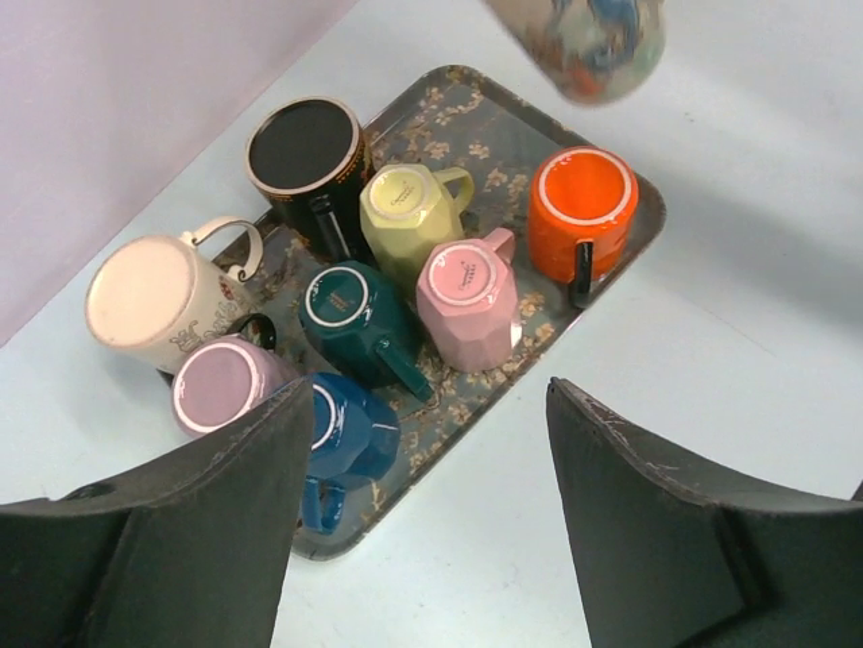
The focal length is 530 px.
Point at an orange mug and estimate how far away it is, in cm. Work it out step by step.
Location: (583, 205)
Endpoints: (558, 281), (597, 149)
Size in pixels = √((597 - 558)² + (281 - 149)²) = 138 px
Actual size ≈ 11.3 cm
Depth = focal length × actual size / size in pixels = 530 × 11.3 / 138 = 43.4 cm
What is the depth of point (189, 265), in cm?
41.7
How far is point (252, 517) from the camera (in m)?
0.101
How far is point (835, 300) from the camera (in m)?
0.432
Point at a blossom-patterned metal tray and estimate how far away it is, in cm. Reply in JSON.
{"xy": [453, 118], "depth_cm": 56.1}
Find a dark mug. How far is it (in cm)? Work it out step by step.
Location: (310, 165)
Endpoints: (309, 97), (312, 253)
Size in pixels = √((312 - 309)² + (253 - 97)²) = 156 px
Actual size ≈ 13.6 cm
Depth = focal length × actual size / size in pixels = 530 × 13.6 / 156 = 46.2 cm
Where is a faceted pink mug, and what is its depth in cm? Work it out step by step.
Location: (465, 286)
Endpoints: (417, 305), (516, 297)
Size in pixels = √((516 - 417)² + (305 - 297)²) = 99 px
Actual size ≈ 7.2 cm
Depth = focal length × actual size / size in pixels = 530 × 7.2 / 99 = 38.5 cm
